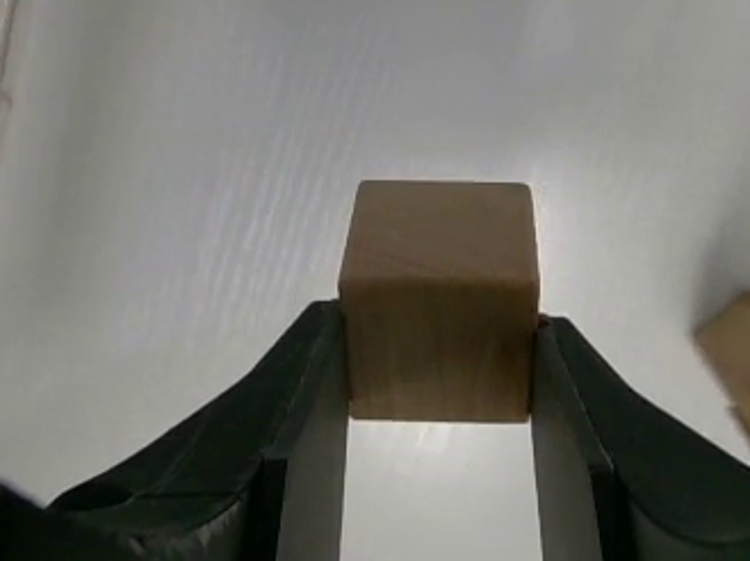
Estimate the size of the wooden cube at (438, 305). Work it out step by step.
Actual span ≈ 3.9 cm
Endpoints: (438, 183), (438, 420)
Span in pixels = 420 − 183 = 237 px
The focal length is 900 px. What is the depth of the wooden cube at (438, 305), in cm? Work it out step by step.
Depth = focal length × actual span ÷ span in pixels = 900 × 3.9 ÷ 237 = 14.8 cm
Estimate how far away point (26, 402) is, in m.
0.35
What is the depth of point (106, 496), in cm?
7.6
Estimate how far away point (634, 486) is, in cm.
7.9
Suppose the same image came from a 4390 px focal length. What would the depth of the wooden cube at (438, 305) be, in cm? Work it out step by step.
Depth = focal length × actual span ÷ span in pixels = 4390 × 3.9 ÷ 237 = 72.2 cm
